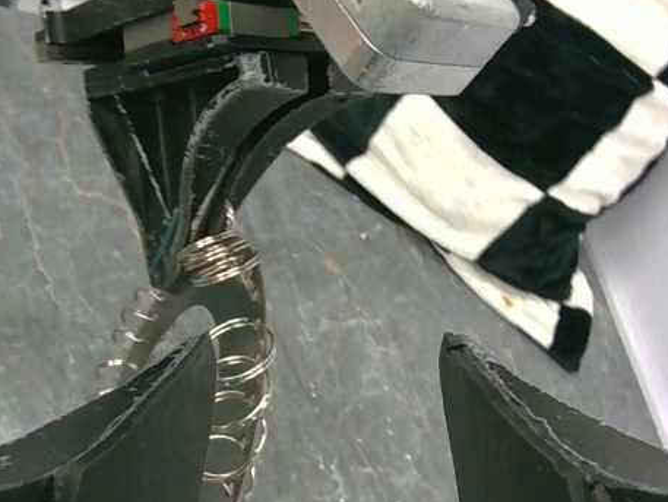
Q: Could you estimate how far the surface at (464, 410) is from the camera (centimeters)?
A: It's about 12.4 cm away.
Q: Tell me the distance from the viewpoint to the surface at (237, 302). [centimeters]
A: 20.2 cm.
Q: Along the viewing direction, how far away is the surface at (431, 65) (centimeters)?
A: I'd estimate 14.0 cm.
